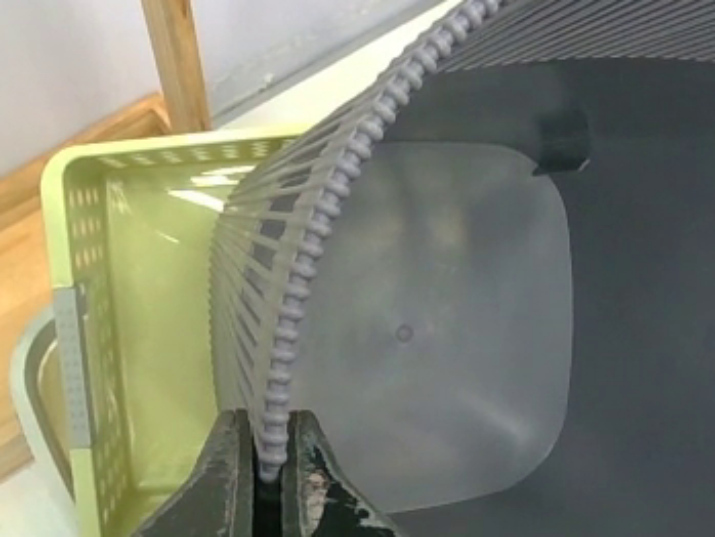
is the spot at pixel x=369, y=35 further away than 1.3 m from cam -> No.
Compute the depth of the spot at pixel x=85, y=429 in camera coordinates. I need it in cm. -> About 33.2 cm.
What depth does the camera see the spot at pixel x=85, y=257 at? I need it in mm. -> About 364 mm.
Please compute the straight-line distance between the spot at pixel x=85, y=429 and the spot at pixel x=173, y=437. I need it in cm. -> About 5.3 cm.
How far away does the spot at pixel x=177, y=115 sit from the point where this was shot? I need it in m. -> About 0.632 m.
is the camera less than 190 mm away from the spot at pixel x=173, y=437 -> No.
